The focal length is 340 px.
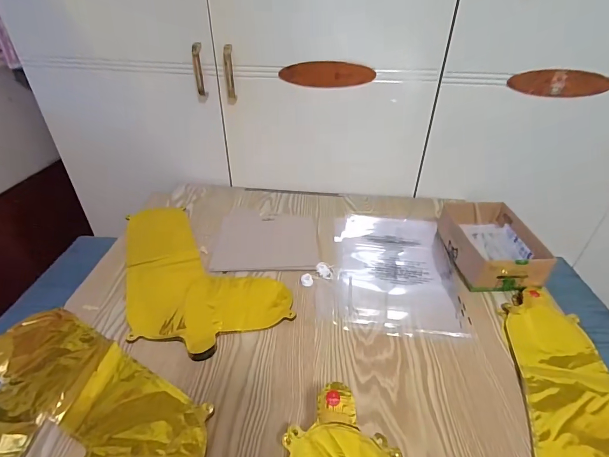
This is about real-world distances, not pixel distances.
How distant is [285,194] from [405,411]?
567 millimetres

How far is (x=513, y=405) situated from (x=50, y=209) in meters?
1.170

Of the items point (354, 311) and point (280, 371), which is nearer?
point (280, 371)

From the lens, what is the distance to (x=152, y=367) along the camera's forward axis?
0.468 m

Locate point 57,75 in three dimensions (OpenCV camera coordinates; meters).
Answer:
(-0.647, -0.400, 0.897)

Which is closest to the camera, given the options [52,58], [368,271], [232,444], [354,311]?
[232,444]

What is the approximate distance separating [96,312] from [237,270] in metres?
0.233

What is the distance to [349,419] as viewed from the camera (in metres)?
0.352

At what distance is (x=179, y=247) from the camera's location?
667 mm

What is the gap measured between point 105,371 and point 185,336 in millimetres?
106

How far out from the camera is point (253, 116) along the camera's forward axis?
790 millimetres

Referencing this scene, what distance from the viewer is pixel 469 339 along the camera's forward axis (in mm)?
514

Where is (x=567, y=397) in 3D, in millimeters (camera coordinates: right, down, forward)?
(330, 212, 430)

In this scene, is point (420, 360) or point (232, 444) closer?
point (232, 444)

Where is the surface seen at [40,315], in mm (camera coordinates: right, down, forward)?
(-424, 140, 550)

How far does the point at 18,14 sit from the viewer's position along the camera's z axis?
79.9cm

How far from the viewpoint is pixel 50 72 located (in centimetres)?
88.5

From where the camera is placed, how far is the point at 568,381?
1.469 ft

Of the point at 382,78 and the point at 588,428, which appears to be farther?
the point at 382,78

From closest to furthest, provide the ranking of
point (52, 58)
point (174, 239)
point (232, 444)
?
point (232, 444) → point (174, 239) → point (52, 58)

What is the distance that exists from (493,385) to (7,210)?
115.1 centimetres

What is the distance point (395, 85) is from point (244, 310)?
21.90 inches

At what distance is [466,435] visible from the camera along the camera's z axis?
0.402m
